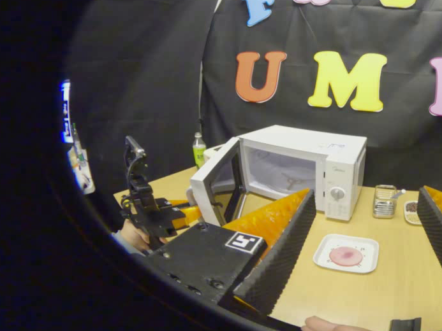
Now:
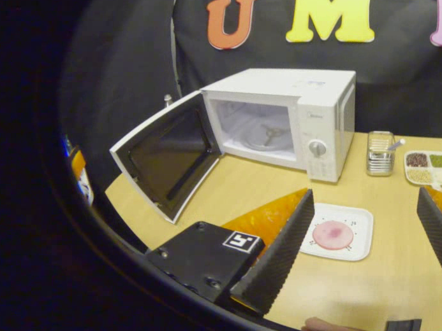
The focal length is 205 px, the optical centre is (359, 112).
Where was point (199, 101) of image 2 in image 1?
[236, 147]
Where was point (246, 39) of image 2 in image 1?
[272, 96]
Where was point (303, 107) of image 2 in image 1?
[329, 162]
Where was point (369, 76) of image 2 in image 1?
[377, 141]
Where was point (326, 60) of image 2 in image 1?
[341, 125]
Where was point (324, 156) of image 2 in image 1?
[342, 200]
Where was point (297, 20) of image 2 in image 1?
[318, 86]
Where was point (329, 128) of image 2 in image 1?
[349, 180]
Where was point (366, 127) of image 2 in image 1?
[372, 182]
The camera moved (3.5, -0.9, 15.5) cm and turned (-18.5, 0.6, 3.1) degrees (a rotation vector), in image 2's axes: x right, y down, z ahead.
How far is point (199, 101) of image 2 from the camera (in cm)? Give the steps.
In image 1: (236, 147)
Lens distortion: too large to triangulate
Estimated depth ≈ 45.9 cm
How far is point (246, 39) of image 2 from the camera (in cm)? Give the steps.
In image 1: (272, 96)
Lens distortion: too large to triangulate
Estimated depth ≈ 77.7 cm
